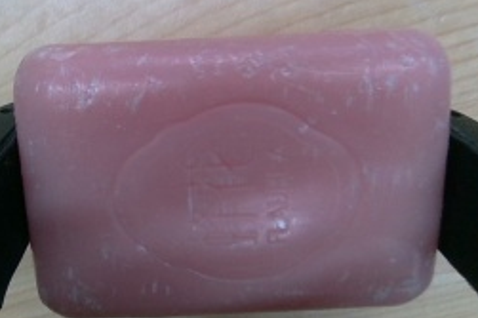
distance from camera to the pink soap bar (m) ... 0.07
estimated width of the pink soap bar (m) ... 0.05
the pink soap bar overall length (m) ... 0.08
